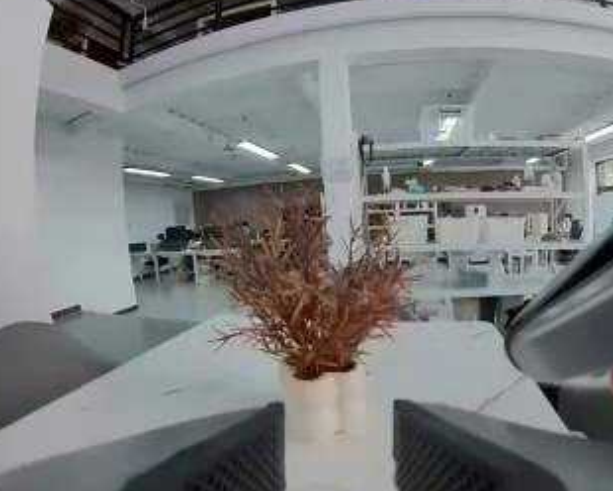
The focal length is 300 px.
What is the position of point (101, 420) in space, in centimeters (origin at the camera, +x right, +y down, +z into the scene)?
(-28.8, 23.8, 33.6)

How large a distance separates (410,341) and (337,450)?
11.16 inches

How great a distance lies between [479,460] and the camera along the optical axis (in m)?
0.061

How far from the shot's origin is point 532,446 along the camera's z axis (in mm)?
55

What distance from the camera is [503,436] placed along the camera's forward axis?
0.064 m

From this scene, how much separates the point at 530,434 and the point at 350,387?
27.1 centimetres

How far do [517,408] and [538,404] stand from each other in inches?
1.25

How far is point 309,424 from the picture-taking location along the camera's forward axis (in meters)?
0.300

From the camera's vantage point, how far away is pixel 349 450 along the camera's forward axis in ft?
0.901

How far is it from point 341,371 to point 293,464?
0.110m

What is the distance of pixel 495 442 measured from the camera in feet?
0.204

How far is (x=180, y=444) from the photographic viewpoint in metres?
0.072

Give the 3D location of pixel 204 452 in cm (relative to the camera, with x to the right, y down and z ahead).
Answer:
(-2.9, 5.7, 7.2)

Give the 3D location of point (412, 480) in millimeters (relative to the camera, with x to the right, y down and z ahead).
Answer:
(39, 89, 91)

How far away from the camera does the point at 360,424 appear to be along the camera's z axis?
12.32 inches

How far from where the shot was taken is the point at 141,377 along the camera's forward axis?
0.454 metres

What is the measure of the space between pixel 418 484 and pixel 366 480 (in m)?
0.198
